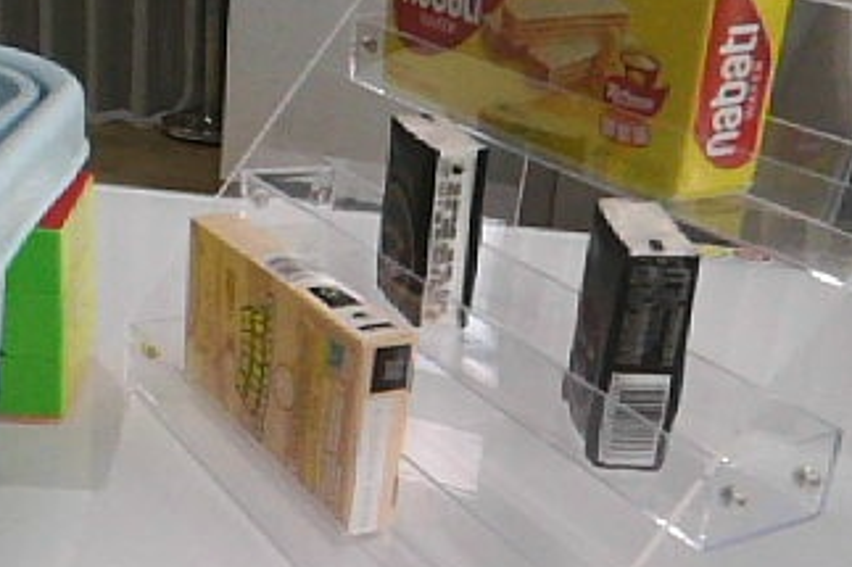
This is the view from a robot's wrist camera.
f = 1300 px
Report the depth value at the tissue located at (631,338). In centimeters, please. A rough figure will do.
approx. 40 cm
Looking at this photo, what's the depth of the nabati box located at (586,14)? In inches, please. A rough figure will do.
approx. 19 in
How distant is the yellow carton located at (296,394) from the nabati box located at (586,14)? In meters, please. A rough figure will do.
approx. 0.18 m
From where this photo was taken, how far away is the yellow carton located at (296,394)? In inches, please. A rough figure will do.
approx. 20 in
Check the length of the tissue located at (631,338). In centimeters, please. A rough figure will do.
approx. 8 cm
